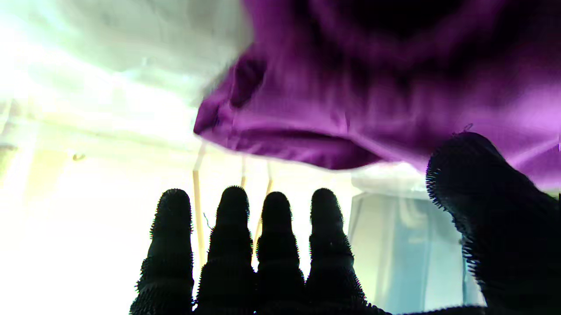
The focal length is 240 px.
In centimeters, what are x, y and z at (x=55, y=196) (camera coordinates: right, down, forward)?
(-32.6, 5.2, 34.8)

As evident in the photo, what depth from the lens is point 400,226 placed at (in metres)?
0.705

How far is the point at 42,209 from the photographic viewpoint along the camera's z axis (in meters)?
0.338

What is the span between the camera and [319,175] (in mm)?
468

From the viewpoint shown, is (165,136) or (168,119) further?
(165,136)

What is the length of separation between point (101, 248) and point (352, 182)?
0.470 m

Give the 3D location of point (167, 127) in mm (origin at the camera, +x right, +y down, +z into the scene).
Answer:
(-93, -28, 204)

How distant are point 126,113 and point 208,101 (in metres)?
0.081

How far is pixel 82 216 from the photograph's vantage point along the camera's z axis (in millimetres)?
361

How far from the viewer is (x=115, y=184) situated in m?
0.389

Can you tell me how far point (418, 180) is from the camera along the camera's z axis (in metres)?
0.411

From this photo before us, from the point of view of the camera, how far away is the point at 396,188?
1.771 ft

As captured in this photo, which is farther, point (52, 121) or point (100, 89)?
point (52, 121)

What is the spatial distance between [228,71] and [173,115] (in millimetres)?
82

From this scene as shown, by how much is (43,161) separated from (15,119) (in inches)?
7.25

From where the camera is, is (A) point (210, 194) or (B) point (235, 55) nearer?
(B) point (235, 55)

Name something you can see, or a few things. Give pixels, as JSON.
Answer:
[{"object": "cloth", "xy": [372, 100]}]

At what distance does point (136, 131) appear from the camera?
0.219m
